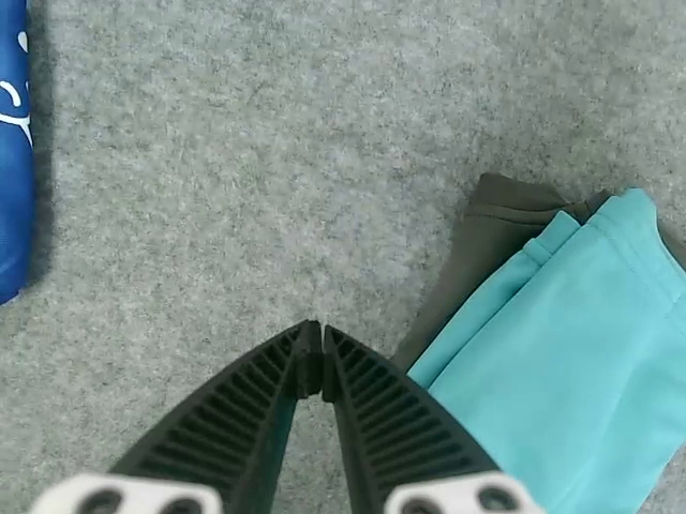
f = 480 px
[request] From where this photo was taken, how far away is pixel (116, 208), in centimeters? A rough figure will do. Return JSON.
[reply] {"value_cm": 26}
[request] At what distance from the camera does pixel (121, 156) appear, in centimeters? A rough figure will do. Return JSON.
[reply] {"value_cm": 25}
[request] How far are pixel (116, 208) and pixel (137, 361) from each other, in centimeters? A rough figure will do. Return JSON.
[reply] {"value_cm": 8}
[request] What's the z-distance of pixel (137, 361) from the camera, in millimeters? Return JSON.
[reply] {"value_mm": 268}
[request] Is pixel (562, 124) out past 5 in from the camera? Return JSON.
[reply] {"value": true}
